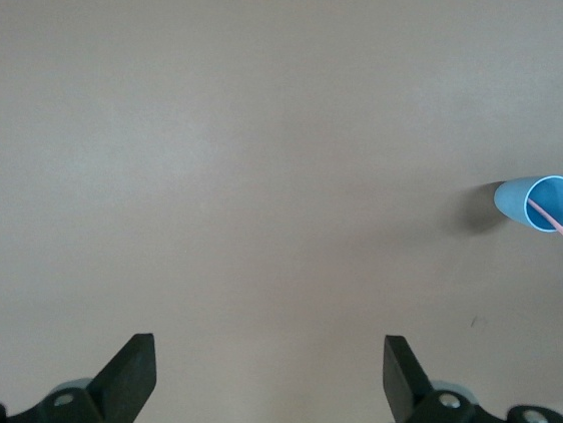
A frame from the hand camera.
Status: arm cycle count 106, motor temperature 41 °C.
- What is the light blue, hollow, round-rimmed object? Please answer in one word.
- Cup
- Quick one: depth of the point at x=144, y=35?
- The point at x=144, y=35 is at a depth of 59.4cm.
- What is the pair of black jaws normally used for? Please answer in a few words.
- Gripping and holding objects
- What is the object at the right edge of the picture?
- It is a blue cup with a thin pink object inside it.
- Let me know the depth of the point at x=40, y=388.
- The camera depth at the point at x=40, y=388 is 66.9cm.
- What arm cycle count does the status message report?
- The reported arm cycle count is 106.
